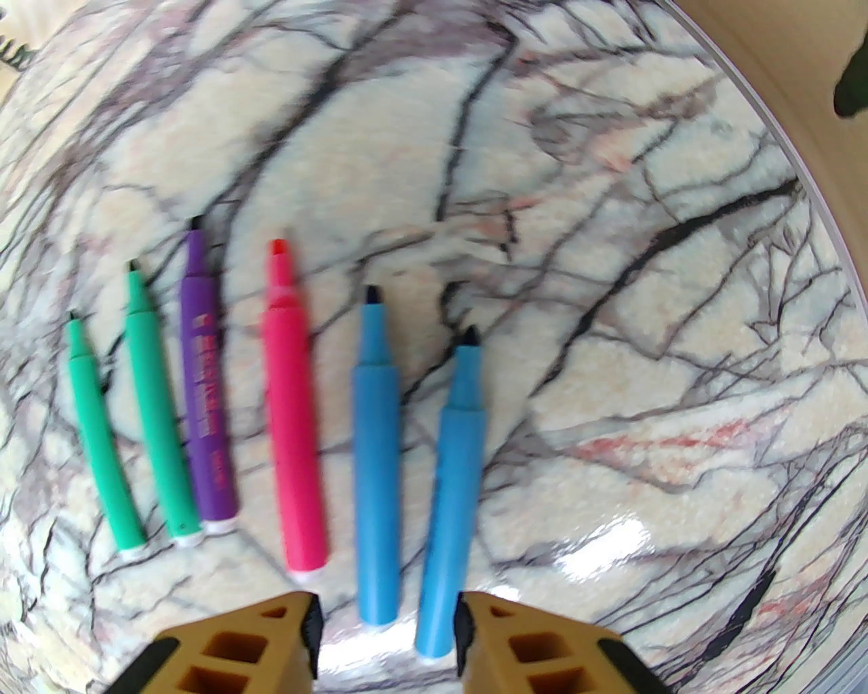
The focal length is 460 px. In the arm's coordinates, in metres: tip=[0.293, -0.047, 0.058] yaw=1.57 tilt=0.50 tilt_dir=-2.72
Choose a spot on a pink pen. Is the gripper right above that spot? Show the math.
Pink pen: at (291, 420)
Going straight down, the gripper lands at: (432, 500)
Gap right in the image: about -0.046 m
Gap up in the image: about 0.024 m
Image right, in the arm's axes = (cos(yaw), sin(yaw)) = (cos(1.57), sin(1.57)) = (0.001, 1.000)
Image up, in the arm's axes = (-sin(yaw), cos(yaw)) = (-1.000, 0.001)
Move = gap right * image right + gap up * image up = -0.046 * (0.001, 1.000) + 0.024 * (-1.000, 0.001) = (-0.024, -0.046) m
Goal = tip + move = (0.293, -0.047) + (-0.024, -0.046) = (0.269, -0.093) m
Distance to move = sqrt((-0.024)^2 + (-0.046)^2) = 0.052 m
Lined up (within 0.02 m)? 0.052 >= 0.02, so no
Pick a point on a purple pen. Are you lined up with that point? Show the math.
Purple pen: at (207, 400)
Going straight down, the gripper lands at: (432, 500)
Gap right in the image: about -0.082 m
Gap up in the image: about 0.029 m
Image right, in the arm's axes = (cos(yaw), sin(yaw)) = (cos(1.57), sin(1.57)) = (0.001, 1.000)
Image up, in the arm's axes = (-sin(yaw), cos(yaw)) = (-1.000, 0.001)
Move = gap right * image right + gap up * image up = -0.082 * (0.001, 1.000) + 0.029 * (-1.000, 0.001) = (-0.029, -0.082) m
Goal = tip + move = (0.293, -0.047) + (-0.029, -0.082) = (0.264, -0.129) m
Distance to move = sqrt((-0.029)^2 + (-0.082)^2) = 0.087 m
Lined up (within 0.02 m)? 0.087 >= 0.02, so no
